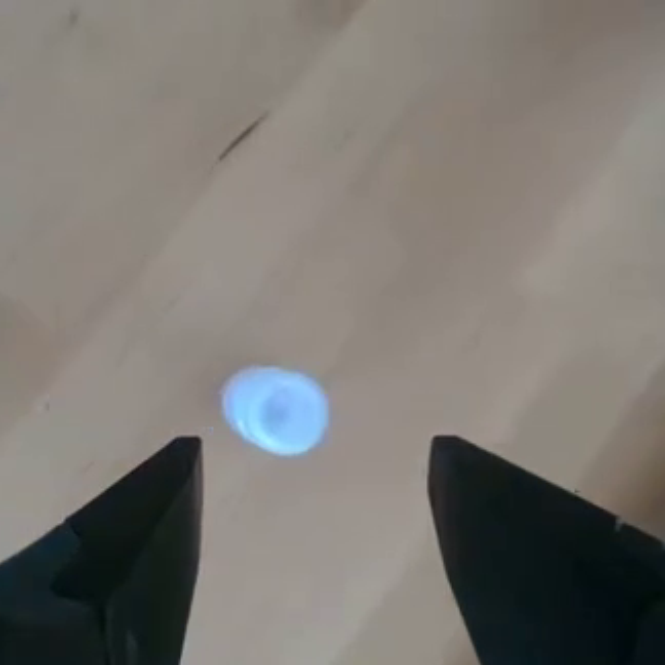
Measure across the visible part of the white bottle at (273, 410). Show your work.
Actual span ≈ 3.6 cm
Opposite edges: (261, 447), (287, 369)
Span in pixels = √((287 − 261)² + (447 − 369)²) = 82 px
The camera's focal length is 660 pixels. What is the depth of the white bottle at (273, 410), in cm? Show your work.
Depth = focal length × actual span ÷ span in pixels = 660 × 3.6 ÷ 82 = 29.0 cm
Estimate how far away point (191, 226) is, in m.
0.30
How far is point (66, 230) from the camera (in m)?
0.29
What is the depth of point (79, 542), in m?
0.07
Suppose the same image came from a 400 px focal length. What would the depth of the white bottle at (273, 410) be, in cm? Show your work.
Depth = focal length × actual span ÷ span in pixels = 400 × 3.6 ÷ 82 = 17.6 cm
